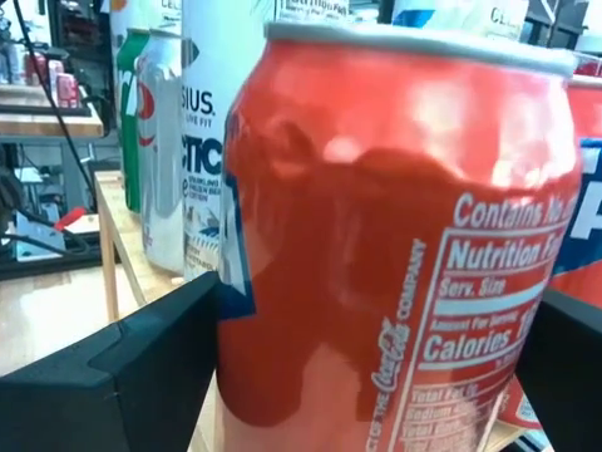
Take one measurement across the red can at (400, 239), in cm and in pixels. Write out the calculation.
Actual size ≈ 5.6 cm
Edges: (225, 233), (560, 245)
Size in pixels = √((560 − 225)² + (245 − 233)²) = 335 px
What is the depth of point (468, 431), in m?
0.08
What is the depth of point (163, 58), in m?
0.18
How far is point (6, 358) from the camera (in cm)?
36.3
